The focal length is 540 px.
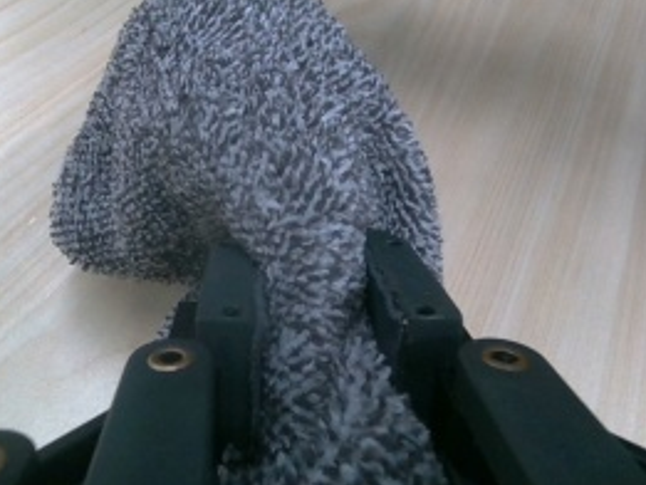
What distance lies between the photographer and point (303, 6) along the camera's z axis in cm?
9.5

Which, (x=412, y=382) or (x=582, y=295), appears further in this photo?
(x=582, y=295)

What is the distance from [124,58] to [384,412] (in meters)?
0.078

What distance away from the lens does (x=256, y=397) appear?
0.223 feet

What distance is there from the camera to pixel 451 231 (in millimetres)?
203

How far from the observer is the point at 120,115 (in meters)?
0.095

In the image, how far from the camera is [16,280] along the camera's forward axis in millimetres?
148

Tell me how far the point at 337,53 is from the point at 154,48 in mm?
33

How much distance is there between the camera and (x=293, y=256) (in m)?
0.074

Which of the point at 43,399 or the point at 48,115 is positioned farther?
the point at 48,115

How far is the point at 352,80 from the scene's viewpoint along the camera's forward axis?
92 mm

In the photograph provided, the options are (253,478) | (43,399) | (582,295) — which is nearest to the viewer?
(253,478)

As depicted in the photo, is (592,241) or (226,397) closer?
(226,397)

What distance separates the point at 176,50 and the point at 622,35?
29.3 cm

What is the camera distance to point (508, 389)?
65 mm

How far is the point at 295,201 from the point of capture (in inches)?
2.98

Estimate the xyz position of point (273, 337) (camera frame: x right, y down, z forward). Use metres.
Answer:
(-0.007, 0.013, 0.071)

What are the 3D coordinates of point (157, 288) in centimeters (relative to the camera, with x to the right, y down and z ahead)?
(-5.1, 1.4, 15.9)

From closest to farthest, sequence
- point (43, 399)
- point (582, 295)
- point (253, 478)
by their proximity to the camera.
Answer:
point (253, 478) → point (43, 399) → point (582, 295)

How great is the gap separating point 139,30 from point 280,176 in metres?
0.046

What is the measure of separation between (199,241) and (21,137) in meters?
0.118

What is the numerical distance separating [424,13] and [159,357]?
254 millimetres

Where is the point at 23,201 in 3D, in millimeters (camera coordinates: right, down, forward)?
(-96, -13, 162)
